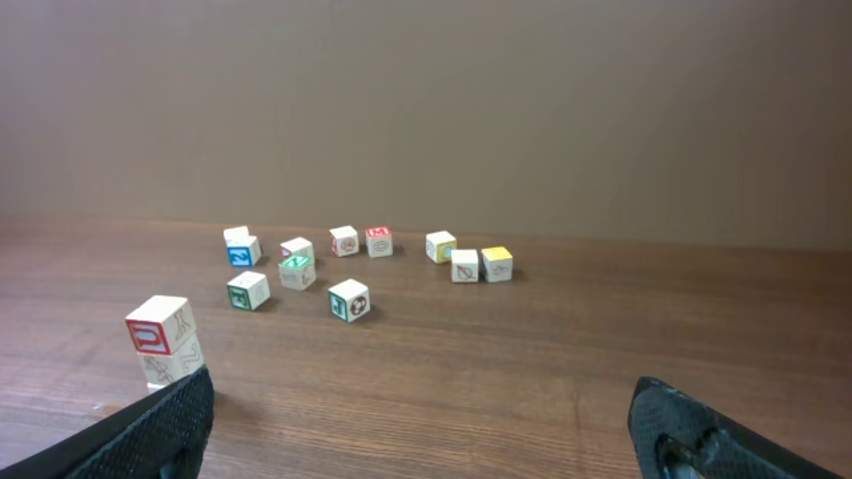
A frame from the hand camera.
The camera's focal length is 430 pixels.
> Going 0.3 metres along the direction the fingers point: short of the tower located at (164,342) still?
no
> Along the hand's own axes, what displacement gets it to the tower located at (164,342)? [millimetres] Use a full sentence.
It's 183 millimetres to the left, 122 millimetres down and 172 millimetres forward in the gripper's frame.
